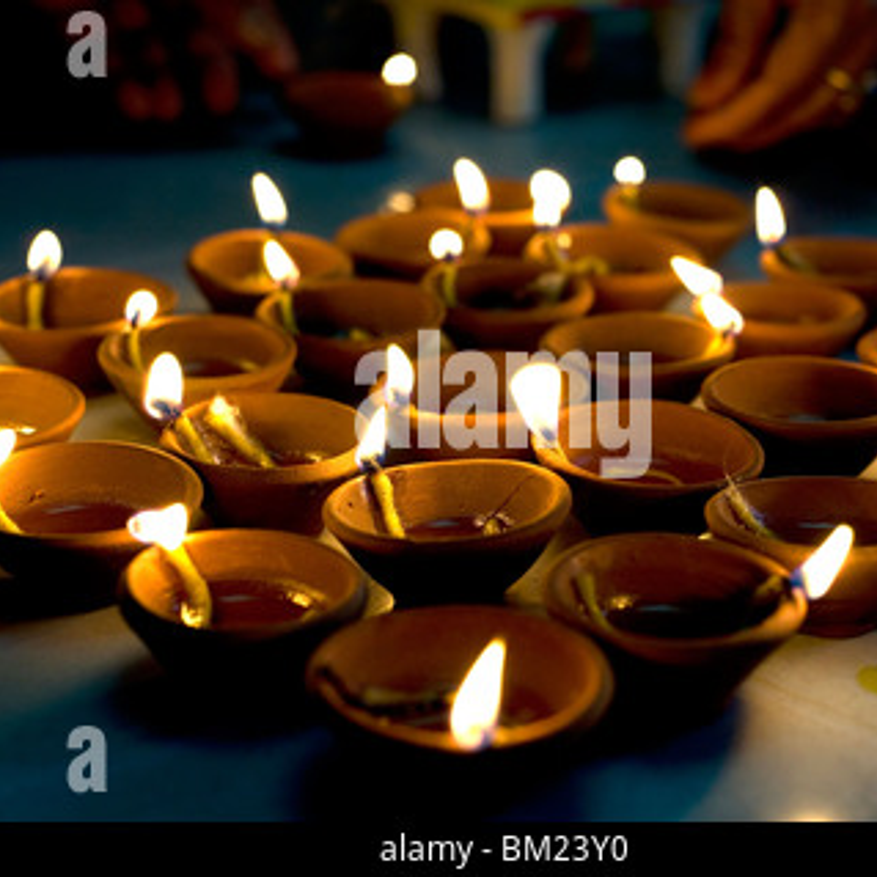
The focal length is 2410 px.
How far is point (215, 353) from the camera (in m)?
0.700
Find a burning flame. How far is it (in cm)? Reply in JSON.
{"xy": [479, 699], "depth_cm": 49.3}
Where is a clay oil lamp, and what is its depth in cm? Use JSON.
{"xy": [683, 614], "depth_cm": 55.2}
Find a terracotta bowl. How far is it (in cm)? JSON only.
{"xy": [441, 666], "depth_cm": 53.2}
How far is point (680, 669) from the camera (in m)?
0.521
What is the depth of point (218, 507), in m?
0.608
